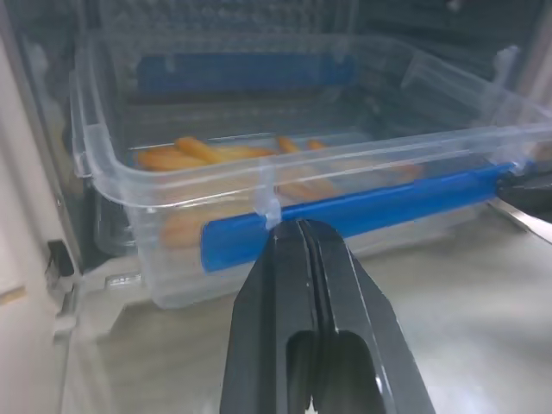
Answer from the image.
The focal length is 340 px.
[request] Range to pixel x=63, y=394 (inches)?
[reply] The depth is 5.7 in.
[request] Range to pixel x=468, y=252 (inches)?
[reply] The depth is 9.1 in.
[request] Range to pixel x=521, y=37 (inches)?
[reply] The depth is 8.8 in.
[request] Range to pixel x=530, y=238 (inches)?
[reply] The depth is 10.0 in.
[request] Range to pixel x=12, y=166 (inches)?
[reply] The depth is 4.7 in.
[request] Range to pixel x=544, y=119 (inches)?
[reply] The depth is 7.3 in.
